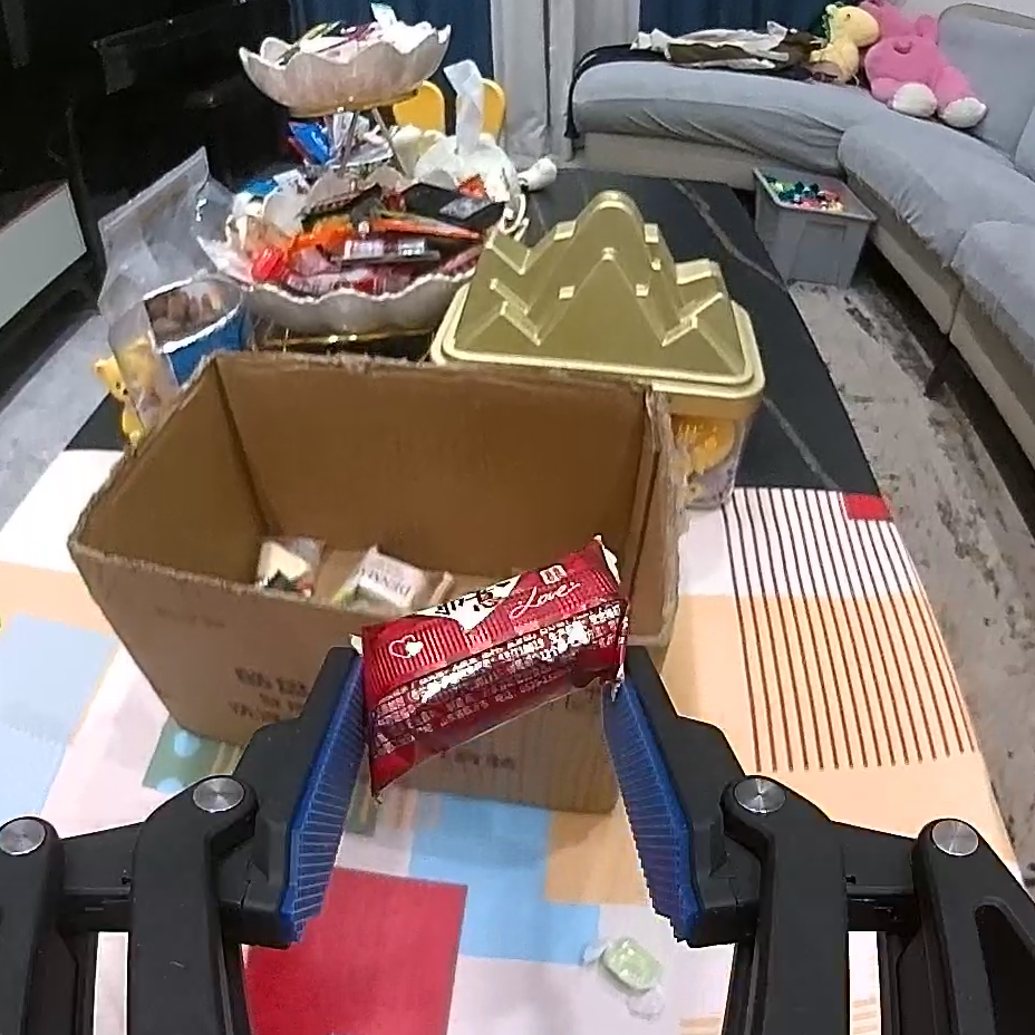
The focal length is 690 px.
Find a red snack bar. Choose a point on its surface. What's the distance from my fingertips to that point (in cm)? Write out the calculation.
Where the fingertips would meet: pixel (492, 668), depth ≈ 12.9 cm
Red snack bar: pixel (466, 665), depth ≈ 10.9 cm
Forward = object depth - fingertip depth = 10.9 - 12.9 = -2.0 cm
Right of the fingertips ≈ -0.4 cm
Down from the fingertips ≈ -0.6 cm
Total distance = √(forward² + right² + down²) = √((-2.0)² + (-0.4)² + (-0.6)²) = 2.1 cm
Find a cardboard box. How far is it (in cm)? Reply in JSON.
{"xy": [473, 473], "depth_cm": 36.0}
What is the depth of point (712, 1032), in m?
0.216
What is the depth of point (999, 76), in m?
1.422
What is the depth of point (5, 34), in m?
1.142
